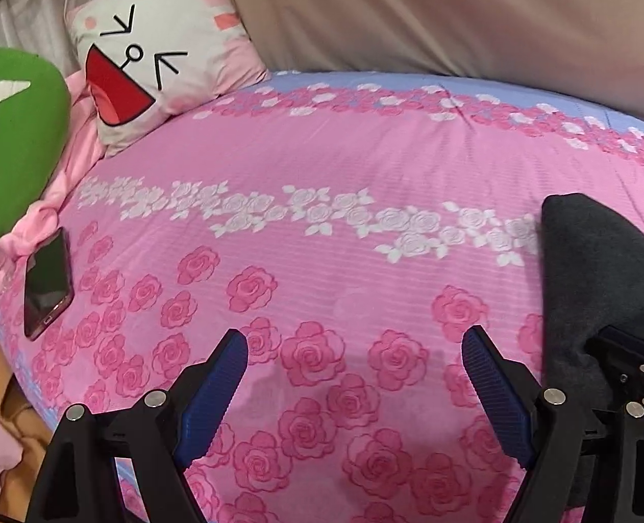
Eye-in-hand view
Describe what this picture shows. Black gripper fingers with blue pads reach over a pink rose-print bedsheet, with a cartoon-face pillow, a green cushion and a phone on the left and a dark grey fabric item on the right.
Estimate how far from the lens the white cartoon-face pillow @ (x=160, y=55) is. The distance from the camera to the white cartoon-face pillow @ (x=160, y=55) is 414 mm.
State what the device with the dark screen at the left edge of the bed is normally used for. It is a smartphone, normally used for making calls, sending messages and running apps.
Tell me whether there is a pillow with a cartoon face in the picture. Yes, a white pillow with a cartoon face is in the upper left.
